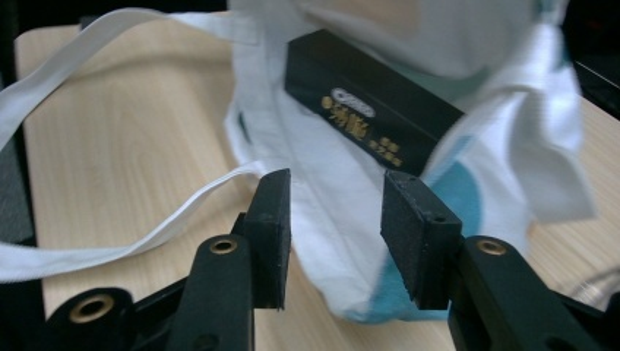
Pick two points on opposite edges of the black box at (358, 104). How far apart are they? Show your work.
Physical size ~ 6.6 cm
Endpoints: (342, 133), (383, 65)
Size in pixels = sqrt((383 - 342)**2 + (133 - 65)**2) = 79 px
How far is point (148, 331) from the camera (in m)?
0.062
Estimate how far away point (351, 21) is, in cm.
28.5
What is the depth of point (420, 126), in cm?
22.7
